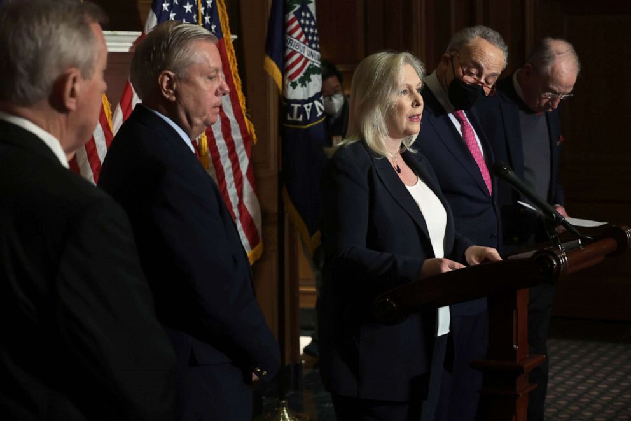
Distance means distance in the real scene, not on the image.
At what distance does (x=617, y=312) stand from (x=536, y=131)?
10.5ft

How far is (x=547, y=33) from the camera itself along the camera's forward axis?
676 cm

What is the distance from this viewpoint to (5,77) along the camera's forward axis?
57.2 inches

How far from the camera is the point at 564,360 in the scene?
19.0 feet

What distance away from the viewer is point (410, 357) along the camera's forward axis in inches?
107

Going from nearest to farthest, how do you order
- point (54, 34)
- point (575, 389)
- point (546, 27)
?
point (54, 34) < point (575, 389) < point (546, 27)

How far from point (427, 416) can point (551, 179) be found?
1744 mm

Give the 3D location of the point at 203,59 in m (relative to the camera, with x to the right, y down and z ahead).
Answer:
(-0.29, -0.38, 2.29)

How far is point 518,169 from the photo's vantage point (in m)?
3.95

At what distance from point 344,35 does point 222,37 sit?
3.12 meters

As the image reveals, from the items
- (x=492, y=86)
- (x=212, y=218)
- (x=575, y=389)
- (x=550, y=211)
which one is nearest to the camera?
(x=212, y=218)

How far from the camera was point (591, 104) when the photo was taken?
6.79 m

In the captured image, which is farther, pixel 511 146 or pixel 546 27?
pixel 546 27

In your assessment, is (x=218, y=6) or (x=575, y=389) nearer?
(x=218, y=6)

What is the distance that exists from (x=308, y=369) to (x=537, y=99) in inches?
95.2

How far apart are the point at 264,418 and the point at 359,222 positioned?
2258 mm

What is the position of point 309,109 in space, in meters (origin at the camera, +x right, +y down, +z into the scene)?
(-0.03, -0.52, 4.64)

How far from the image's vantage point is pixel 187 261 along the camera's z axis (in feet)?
6.91

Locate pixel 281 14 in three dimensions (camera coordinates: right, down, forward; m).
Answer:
(-0.17, -1.00, 4.61)

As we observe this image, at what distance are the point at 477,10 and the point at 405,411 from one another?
4739 mm

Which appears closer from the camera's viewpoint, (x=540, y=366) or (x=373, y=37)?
(x=540, y=366)

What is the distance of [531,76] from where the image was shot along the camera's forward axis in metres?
4.09

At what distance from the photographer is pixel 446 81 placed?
11.7 ft
